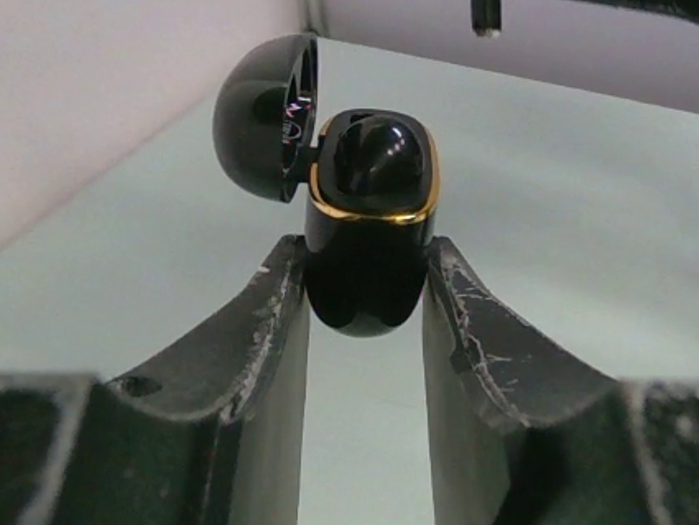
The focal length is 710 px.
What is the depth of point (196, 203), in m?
0.666
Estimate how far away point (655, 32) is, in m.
0.766
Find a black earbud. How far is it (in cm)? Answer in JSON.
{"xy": [369, 165], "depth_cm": 11.7}
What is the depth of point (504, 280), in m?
0.558
